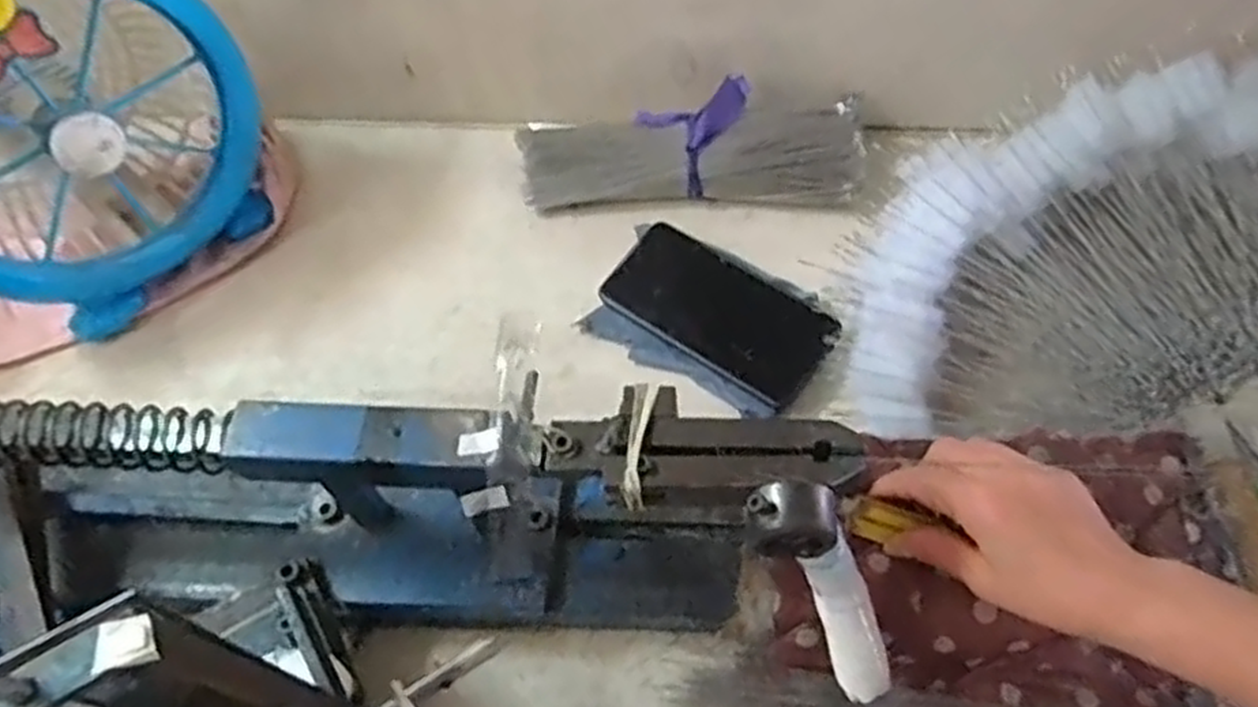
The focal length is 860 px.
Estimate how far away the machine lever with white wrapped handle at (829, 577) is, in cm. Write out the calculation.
Opposite edges: (780, 481), (854, 703)
Physical span across the view ≈ 10.7 cm
Span in pixels = √((854 − 780)² + (703 − 481)²) = 234 px
Depth = focal length × physical span ÷ span in pixels = 860 × 10.7 ÷ 234 = 39.3 cm
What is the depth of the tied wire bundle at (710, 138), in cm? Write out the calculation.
Opposite edges: (519, 149), (864, 140)
Physical span across the view ≈ 26.2 cm
Span in pixels = √((864 − 519)² + (149 − 140)²) = 345 px
Depth = focal length × physical span ÷ span in pixels = 860 × 26.2 ÷ 345 = 65.3 cm
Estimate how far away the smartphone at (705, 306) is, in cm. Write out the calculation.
Opposite edges: (630, 249), (815, 375)
Physical span across the view ≈ 15.6 cm
Span in pixels = √((815 − 630)² + (375 − 249)²) = 224 px
Depth = focal length × physical span ÷ span in pixels = 860 × 15.6 ÷ 224 = 59.9 cm
